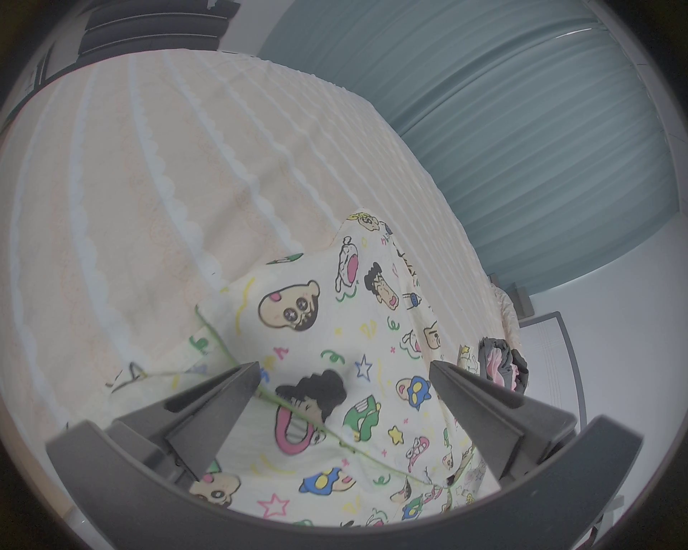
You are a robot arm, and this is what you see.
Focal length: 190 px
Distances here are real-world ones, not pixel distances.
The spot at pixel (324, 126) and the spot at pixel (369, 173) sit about 14.4 centimeters from each other.
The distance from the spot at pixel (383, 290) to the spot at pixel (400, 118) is 134.8 centimeters.
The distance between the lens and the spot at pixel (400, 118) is 98.4 centimeters.
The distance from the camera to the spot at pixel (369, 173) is 36.9 centimeters.
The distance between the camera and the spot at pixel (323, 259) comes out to 19.6 centimeters.
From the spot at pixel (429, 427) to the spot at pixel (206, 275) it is 31.2 centimeters.
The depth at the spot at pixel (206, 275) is 11.8 centimeters.
